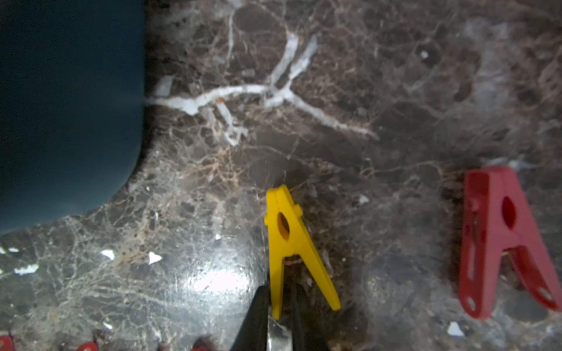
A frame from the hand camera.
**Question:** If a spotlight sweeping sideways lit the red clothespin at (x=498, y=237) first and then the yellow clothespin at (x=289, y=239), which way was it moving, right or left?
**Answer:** Left.

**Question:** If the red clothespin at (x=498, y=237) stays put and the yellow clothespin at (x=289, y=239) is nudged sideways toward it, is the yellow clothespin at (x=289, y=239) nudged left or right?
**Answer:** Right.

